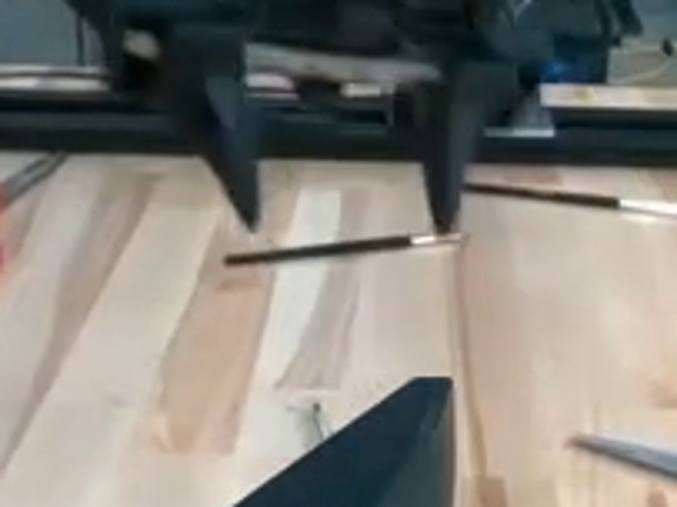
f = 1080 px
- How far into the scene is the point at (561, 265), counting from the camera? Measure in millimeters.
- It's 610 millimeters away.
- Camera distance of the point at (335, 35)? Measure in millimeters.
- It's 463 millimeters away.
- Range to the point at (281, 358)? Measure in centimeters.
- Close to 53.3 centimeters.
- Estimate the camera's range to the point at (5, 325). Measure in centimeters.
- The camera is 56.5 centimeters from the point at (5, 325).
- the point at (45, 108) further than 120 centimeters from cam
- No
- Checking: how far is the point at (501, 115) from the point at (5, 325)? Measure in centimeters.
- About 26.2 centimeters apart.
